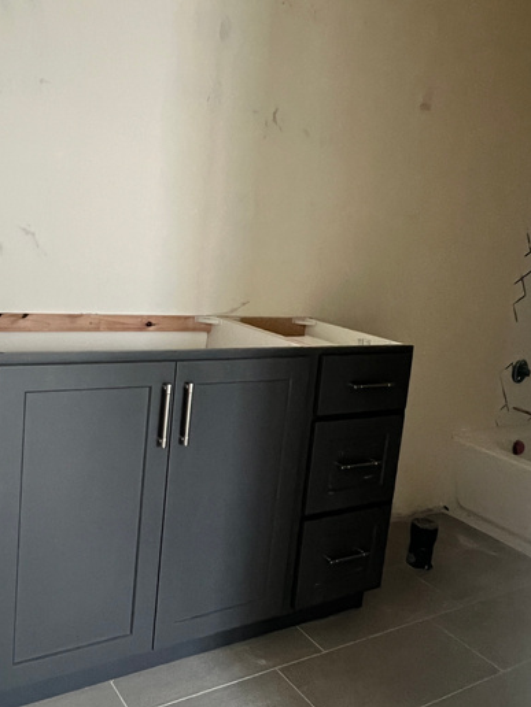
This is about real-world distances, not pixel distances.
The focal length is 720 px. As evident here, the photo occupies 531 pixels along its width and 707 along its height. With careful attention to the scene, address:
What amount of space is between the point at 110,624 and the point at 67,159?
1.24 meters

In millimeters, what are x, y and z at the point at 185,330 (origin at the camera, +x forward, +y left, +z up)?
(2340, 257, 73)

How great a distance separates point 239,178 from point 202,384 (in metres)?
0.84

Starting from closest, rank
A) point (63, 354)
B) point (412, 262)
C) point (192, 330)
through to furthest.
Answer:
1. point (63, 354)
2. point (192, 330)
3. point (412, 262)

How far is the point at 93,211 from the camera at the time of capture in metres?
2.08

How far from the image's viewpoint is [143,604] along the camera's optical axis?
182 centimetres

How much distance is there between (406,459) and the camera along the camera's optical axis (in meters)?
3.04

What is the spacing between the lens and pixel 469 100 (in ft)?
9.23

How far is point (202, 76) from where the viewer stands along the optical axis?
2.19 meters

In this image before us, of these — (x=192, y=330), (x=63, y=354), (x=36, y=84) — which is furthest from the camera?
(x=192, y=330)

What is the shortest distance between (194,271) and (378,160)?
84cm

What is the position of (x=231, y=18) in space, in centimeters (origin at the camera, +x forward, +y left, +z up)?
(220, 10, 102)

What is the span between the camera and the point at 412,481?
3.09 meters

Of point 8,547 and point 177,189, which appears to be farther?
point 177,189

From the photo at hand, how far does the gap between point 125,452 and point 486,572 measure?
5.20 ft

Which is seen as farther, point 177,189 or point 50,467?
point 177,189

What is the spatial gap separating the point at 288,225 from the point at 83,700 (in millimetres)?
1569

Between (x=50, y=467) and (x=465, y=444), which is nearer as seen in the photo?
(x=50, y=467)

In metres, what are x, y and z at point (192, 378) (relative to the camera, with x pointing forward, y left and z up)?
(1.78, 0.18, -0.06)

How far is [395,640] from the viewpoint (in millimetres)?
2160

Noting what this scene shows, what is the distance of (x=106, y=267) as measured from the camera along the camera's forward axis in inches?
84.2

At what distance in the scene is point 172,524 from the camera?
183 centimetres

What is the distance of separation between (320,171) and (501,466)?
1410 millimetres
